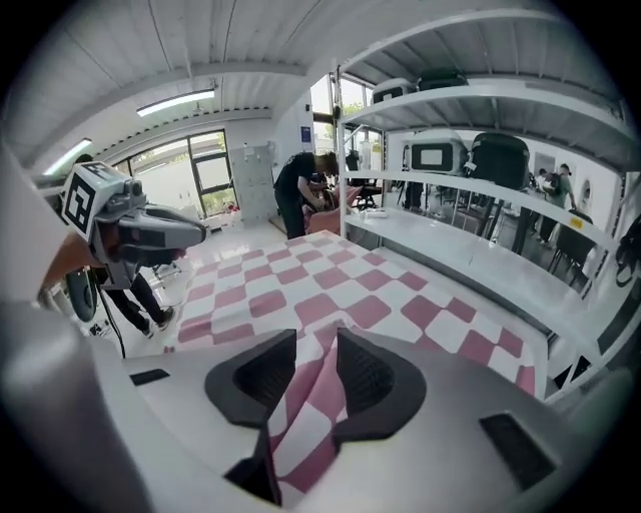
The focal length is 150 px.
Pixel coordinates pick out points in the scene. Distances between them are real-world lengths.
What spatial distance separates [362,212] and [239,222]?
319.3 centimetres

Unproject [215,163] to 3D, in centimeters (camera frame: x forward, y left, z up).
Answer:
(310.9, 260.4, 225.2)

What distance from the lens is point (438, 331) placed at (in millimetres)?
223

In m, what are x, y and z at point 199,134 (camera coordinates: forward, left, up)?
(2.583, 2.912, 2.895)

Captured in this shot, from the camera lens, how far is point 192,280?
422 millimetres

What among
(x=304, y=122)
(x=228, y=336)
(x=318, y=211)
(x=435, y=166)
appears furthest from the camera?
(x=304, y=122)

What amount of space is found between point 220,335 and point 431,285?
1.643 feet

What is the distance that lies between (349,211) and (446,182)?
86.1 centimetres

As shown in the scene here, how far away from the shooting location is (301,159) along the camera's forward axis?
1401 mm

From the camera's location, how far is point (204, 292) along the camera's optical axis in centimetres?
36.9

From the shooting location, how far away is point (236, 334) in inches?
10.11

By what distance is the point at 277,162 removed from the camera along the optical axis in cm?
356.2

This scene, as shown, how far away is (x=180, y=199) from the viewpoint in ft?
9.580

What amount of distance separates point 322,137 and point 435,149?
465.2 cm

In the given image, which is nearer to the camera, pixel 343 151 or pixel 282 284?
pixel 282 284

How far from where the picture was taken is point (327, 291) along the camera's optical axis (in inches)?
14.12

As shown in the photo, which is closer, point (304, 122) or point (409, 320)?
point (409, 320)
